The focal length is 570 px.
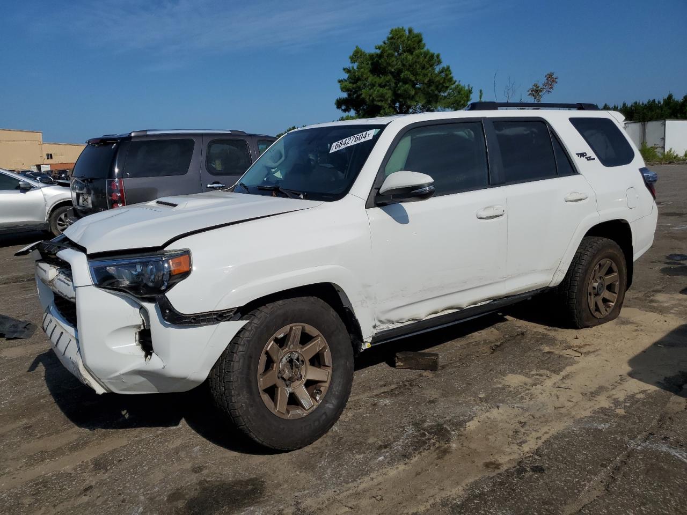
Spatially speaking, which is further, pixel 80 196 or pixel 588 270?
pixel 80 196

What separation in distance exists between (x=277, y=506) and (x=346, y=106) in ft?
110

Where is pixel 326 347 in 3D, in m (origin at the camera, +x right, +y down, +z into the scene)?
(-0.10, 0.52, 3.30)

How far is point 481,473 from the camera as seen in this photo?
117 inches

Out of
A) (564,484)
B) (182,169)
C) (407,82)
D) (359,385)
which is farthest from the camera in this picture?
(407,82)

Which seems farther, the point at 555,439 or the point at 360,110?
the point at 360,110

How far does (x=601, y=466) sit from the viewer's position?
9.77ft

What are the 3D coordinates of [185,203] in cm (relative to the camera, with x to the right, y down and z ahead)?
(-105, -36, 380)

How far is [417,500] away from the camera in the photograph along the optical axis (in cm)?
277

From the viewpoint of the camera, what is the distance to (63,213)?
12141 millimetres

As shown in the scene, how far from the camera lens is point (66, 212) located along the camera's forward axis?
1070 centimetres

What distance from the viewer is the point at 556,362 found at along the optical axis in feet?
14.5

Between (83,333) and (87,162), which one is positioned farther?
(87,162)

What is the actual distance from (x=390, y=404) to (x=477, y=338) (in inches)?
59.9

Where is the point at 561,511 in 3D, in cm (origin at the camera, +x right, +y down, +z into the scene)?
(100, 116, 263)

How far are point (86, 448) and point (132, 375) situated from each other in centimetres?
84

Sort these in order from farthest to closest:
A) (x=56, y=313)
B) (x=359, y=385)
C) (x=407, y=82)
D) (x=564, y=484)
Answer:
(x=407, y=82) > (x=359, y=385) > (x=56, y=313) > (x=564, y=484)

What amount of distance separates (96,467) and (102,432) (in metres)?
0.42

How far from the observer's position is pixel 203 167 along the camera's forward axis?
8.37 m

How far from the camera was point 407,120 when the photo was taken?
396 cm

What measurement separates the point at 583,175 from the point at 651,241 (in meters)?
1.25

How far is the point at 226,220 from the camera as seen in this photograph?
3172mm

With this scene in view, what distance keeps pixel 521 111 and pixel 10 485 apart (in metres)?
4.34
